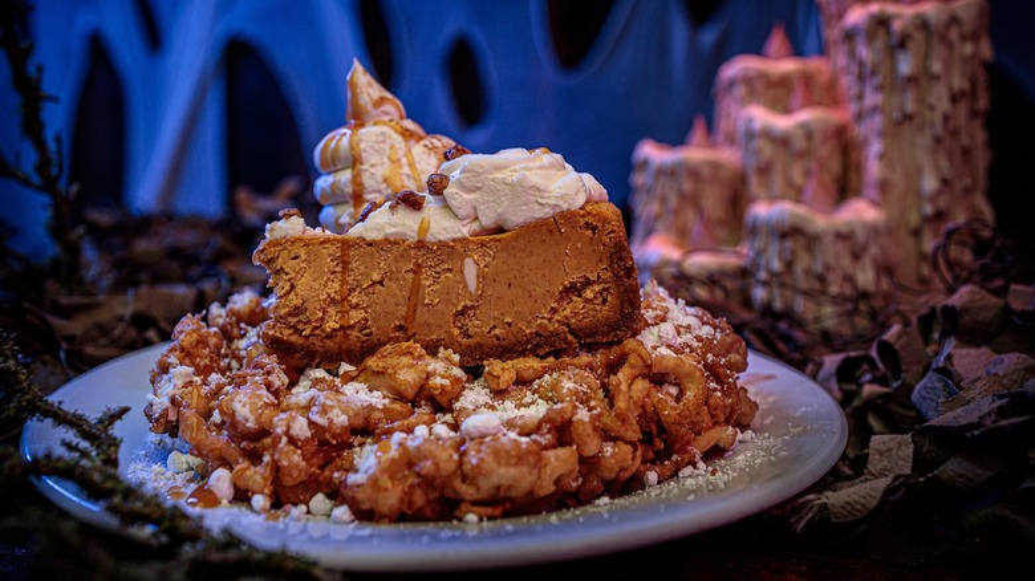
Input: Depth reading at the golden brown fried batter? (in centimeters) Leave out the unit.
Output: 32.8
Input: How far is the pumpkin cheesecake slice from where the picture was taken? (in centimeters) Leave out the unit.
Output: 36.5
Input: Could you estimate how far the dessert on plate is from the camera? (in centimeters) Leave out the unit.
Output: 35.4
Input: What distance separates the pumpkin cheesecake slice @ <454, 289> from the golden brown fried batter @ <453, 418>? (in centimeters) Leave out the unit.
Output: 5.3
Input: Report the point-to-point distance between the spot at pixel <441, 199> and the dessert on plate @ <447, 356>. (in centimeters) Leave out the unit.
Output: 5.2
Input: distance camera the spot at pixel <523, 194>
(in centimeters) Leave out the unit.
Output: 35.6
